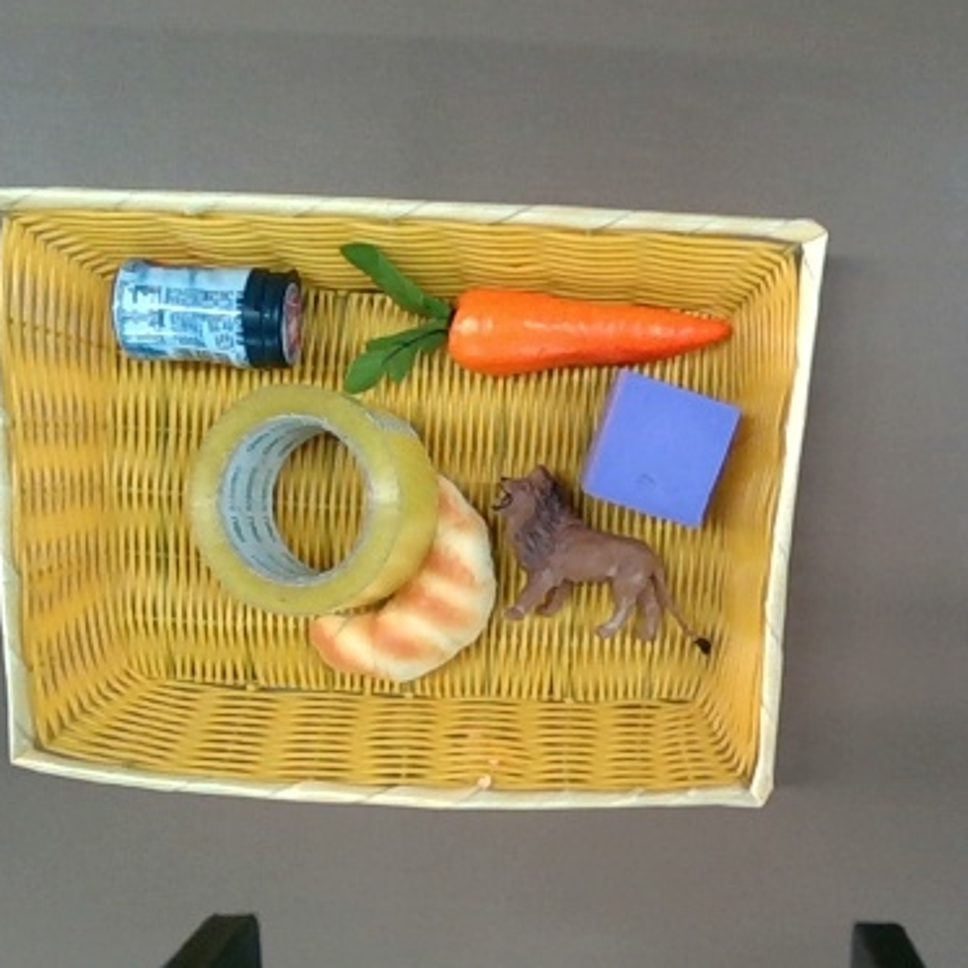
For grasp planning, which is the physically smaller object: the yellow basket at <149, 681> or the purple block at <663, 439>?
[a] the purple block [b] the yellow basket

[a] the purple block

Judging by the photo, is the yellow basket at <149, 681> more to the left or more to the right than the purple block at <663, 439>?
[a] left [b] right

[a] left

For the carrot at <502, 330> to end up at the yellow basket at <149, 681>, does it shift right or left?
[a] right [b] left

[b] left

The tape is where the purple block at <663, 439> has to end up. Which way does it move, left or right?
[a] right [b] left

[b] left

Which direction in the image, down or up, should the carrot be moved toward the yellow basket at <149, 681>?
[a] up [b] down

[b] down

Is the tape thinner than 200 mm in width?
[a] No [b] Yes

[b] Yes

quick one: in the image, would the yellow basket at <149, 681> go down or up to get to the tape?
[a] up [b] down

[a] up

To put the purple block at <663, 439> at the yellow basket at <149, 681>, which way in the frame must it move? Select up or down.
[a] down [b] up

[a] down

